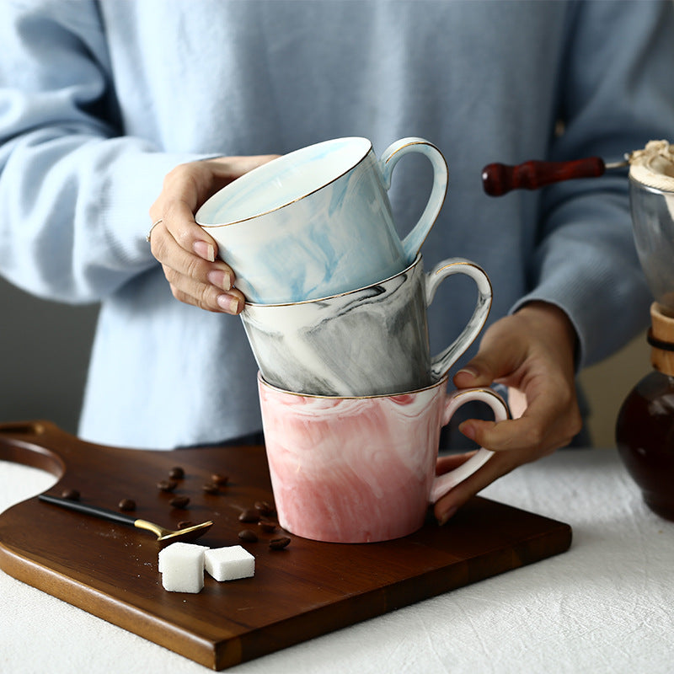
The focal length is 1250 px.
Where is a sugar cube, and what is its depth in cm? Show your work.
Pixel: (182, 567)
Edge pixels: (182, 591), (183, 542)
Size in the image = √((183 − 182)² + (591 − 542)²) = 49 px
Real size ≈ 2.2 cm
Distance from the camera = focal length × real size / size in the image = 1250 × 2.2 / 49 = 56.1 cm
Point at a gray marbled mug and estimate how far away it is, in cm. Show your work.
Pixel: (362, 335)
Edge pixels: (256, 357), (490, 307)
Size in the image = √((490 − 256)² + (357 − 307)²) = 239 px
Real size ≈ 11.4 cm
Distance from the camera = focal length × real size / size in the image = 1250 × 11.4 / 239 = 59.6 cm
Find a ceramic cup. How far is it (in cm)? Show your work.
Pixel: (361, 458)
Edge pixels: (270, 473), (507, 416)
Size in the image = √((507 − 270)² + (473 − 416)²) = 244 px
Real size ≈ 11.9 cm
Distance from the camera = focal length × real size / size in the image = 1250 × 11.9 / 244 = 61.0 cm
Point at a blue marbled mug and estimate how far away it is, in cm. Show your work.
Pixel: (318, 220)
Edge pixels: (219, 248), (446, 183)
Size in the image = √((446 − 219)² + (248 − 183)²) = 236 px
Real size ≈ 10.9 cm
Distance from the camera = focal length × real size / size in the image = 1250 × 10.9 / 236 = 57.7 cm
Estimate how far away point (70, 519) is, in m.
0.65
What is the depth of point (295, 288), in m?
0.58
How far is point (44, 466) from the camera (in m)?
0.77
